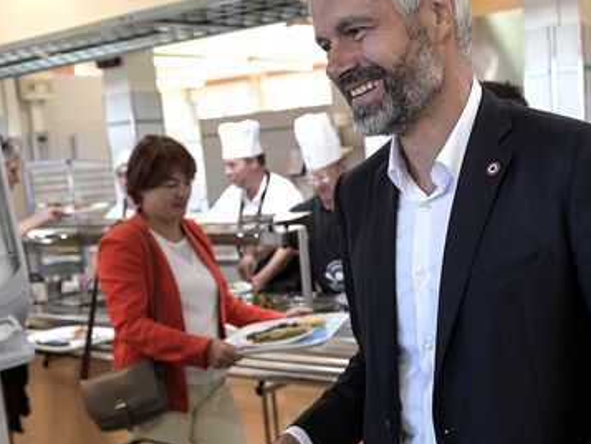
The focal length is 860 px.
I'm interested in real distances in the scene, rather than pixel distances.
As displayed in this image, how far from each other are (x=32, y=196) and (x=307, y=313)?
467 centimetres

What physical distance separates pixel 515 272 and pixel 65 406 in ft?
11.8

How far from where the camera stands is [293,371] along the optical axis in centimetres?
293

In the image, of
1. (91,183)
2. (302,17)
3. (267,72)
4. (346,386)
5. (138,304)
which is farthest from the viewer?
(267,72)

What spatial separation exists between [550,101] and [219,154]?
10.9 ft

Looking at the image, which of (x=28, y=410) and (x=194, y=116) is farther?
(x=194, y=116)

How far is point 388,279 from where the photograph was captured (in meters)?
1.23

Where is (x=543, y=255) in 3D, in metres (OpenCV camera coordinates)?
(0.31, 0.04, 1.07)

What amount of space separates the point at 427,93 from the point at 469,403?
42 centimetres

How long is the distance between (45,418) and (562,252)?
384 centimetres

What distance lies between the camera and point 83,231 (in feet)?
13.5

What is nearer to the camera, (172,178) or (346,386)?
(346,386)

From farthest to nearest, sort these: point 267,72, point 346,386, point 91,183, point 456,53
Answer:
point 267,72, point 91,183, point 346,386, point 456,53

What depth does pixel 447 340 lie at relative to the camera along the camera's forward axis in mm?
1124

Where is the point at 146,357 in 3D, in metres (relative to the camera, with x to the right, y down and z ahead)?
(-0.46, 0.42, 2.66)

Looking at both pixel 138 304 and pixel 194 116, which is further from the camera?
pixel 194 116

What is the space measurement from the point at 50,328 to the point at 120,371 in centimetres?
162

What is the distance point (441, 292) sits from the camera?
1.13 m

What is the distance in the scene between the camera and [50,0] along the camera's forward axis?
13.7ft

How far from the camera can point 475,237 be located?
111cm

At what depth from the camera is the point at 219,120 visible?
653cm

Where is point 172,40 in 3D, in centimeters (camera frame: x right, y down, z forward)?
(-61, -91, 433)

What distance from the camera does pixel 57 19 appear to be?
413cm
